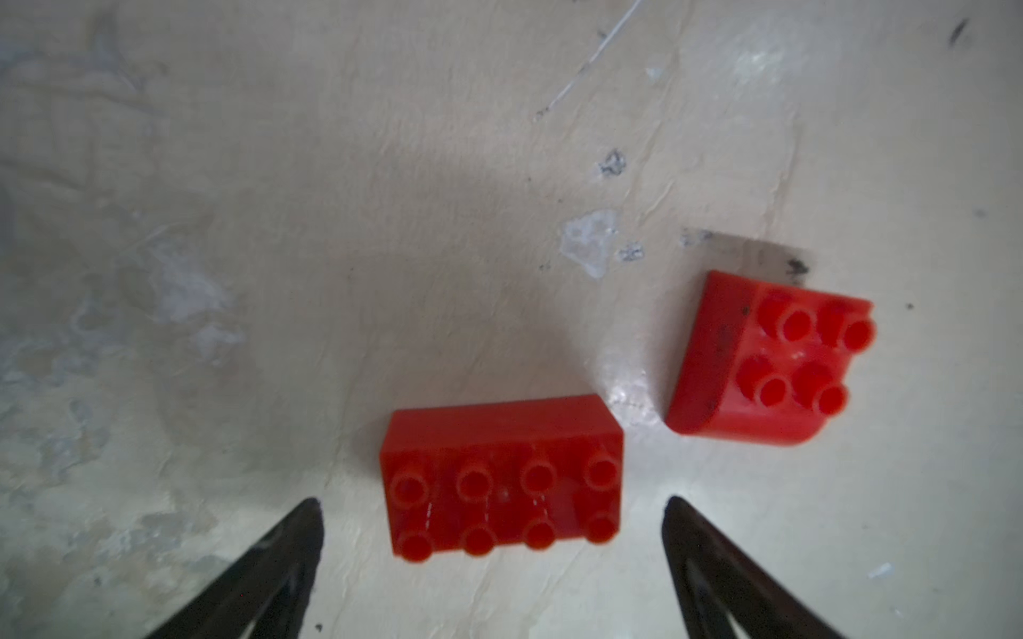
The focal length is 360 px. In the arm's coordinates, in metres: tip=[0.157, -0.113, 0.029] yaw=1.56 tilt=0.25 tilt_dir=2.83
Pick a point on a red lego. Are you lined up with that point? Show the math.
Red lego: at (495, 473)
Going straight down, the gripper lands at: (488, 515)
Error right in the image ≈ 0.002 m
Error up in the image ≈ 0.011 m
Image right, in the arm's axes = (cos(yaw), sin(yaw)) = (cos(1.56), sin(1.56)) = (0.011, 1.000)
Image up, in the arm's axes = (-sin(yaw), cos(yaw)) = (-1.000, 0.011)
Move = error right × image right + error up × image up = 0.002 × (0.011, 1.000) + 0.011 × (-1.000, 0.011) = (-0.011, 0.002) m
New position = tip + move = (0.157, -0.113) + (-0.011, 0.002) = (0.146, -0.111) m
Length of the move = √((-0.011)² + 0.002²) = 0.011 m
Lined up (within 0.02 m)? 0.011 < 0.02, so yes
